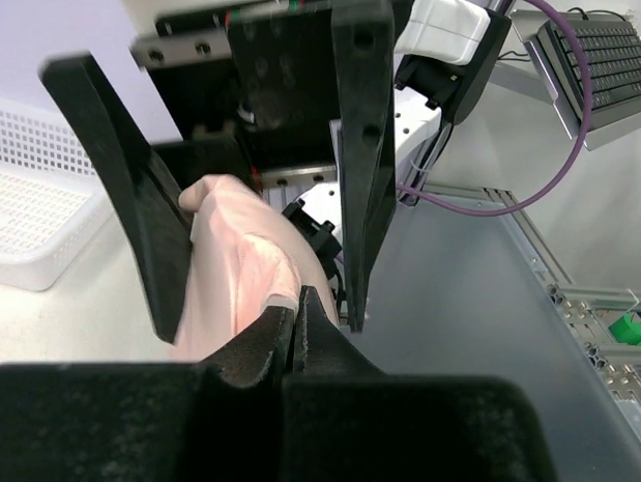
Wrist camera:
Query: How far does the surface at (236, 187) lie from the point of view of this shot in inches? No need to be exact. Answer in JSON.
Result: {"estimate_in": 7}
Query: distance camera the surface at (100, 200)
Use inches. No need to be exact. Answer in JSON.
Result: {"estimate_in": 20}
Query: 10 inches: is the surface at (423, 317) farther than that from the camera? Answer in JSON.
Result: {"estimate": true}
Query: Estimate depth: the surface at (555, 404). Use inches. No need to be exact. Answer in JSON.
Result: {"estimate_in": 22}
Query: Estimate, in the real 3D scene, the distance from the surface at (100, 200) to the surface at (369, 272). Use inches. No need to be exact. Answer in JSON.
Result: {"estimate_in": 18}
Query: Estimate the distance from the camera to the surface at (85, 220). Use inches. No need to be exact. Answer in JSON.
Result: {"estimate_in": 19}
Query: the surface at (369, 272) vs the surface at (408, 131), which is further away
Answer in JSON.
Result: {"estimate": "surface at (408, 131)"}
